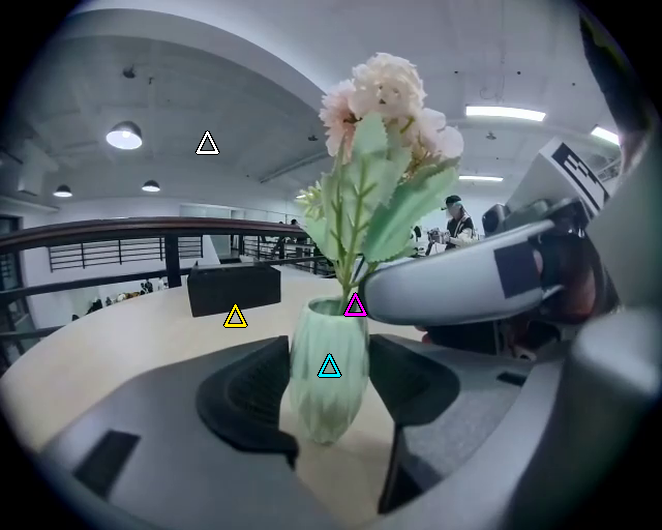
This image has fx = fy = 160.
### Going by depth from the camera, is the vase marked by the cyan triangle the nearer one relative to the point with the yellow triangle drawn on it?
Yes

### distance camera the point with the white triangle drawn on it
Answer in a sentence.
It's roughly 2551 mm from the lens.

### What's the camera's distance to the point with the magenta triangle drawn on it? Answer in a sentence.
The point with the magenta triangle drawn on it sits about 71 mm away.

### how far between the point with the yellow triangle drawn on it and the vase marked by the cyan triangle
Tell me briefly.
Best guess: 313 mm.

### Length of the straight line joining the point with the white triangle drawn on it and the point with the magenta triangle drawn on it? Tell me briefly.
Estimated: 4842 mm.

